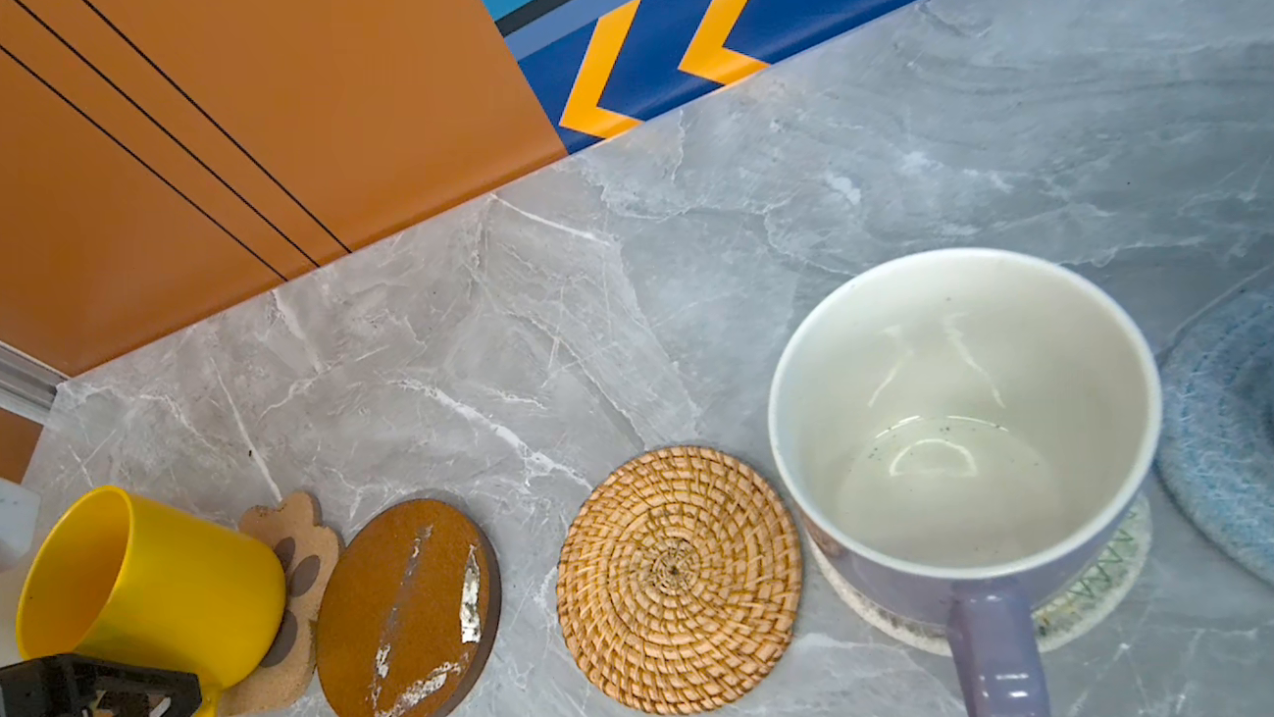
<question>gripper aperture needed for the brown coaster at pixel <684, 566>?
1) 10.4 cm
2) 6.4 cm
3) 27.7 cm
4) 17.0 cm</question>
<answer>1)</answer>
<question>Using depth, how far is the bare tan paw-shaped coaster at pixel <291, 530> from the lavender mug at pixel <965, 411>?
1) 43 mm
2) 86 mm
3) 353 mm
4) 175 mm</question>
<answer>3)</answer>
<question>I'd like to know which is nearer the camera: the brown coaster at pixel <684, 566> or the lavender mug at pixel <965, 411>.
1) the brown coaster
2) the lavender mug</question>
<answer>2)</answer>
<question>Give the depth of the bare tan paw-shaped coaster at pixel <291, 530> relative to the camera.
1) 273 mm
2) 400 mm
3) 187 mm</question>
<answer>2)</answer>
